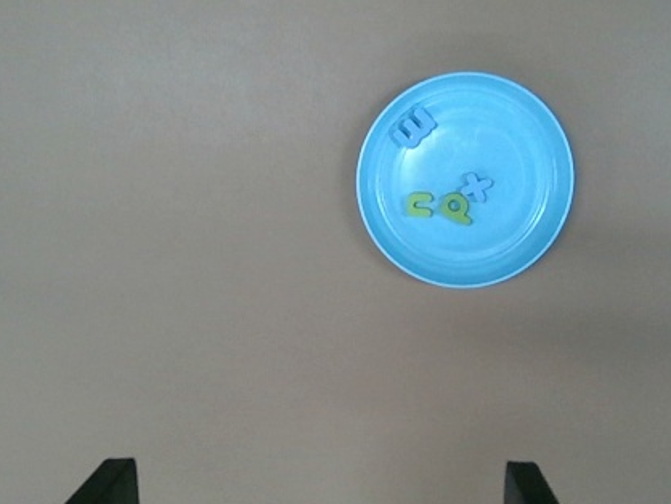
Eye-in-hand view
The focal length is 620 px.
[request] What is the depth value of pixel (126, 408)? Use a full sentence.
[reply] The picture puts pixel (126, 408) at a depth of 27.0in.
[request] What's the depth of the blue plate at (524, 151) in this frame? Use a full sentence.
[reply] The scene depth at the blue plate at (524, 151) is 22.8in.
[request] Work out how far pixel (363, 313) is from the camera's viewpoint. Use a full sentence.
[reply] The estimated depth of pixel (363, 313) from the camera is 25.0in.
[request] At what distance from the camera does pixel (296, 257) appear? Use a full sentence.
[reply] The distance from the camera to pixel (296, 257) is 24.9in.
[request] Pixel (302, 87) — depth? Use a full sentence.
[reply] Pixel (302, 87) sits 23.8in from the camera.
